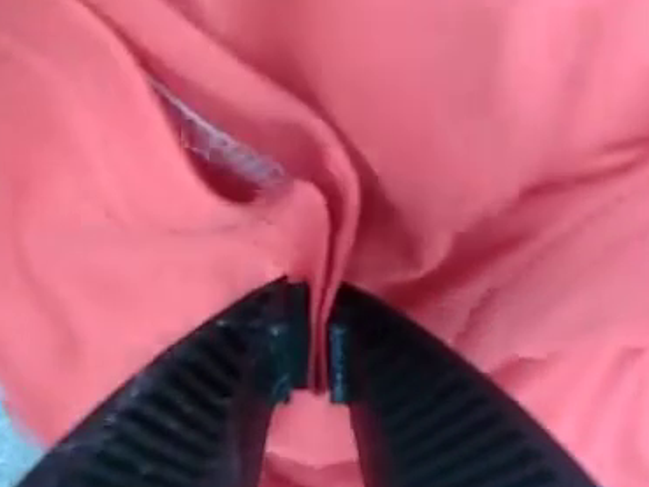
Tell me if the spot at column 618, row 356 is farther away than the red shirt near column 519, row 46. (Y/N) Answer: Y
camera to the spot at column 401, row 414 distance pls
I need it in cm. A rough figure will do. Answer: About 10 centimetres
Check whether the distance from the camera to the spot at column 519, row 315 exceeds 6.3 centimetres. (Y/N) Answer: Y
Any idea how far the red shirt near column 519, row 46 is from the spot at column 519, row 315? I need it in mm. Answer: About 48 millimetres
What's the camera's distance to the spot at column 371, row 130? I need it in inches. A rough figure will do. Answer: About 5 inches
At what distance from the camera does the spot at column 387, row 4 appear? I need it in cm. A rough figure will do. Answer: About 11 centimetres
